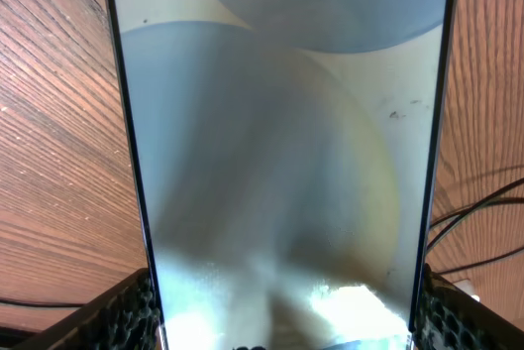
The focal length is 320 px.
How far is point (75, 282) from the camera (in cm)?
29.8
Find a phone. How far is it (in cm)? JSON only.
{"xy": [281, 83], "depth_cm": 6.9}
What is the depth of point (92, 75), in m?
0.151
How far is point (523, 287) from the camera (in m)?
0.534
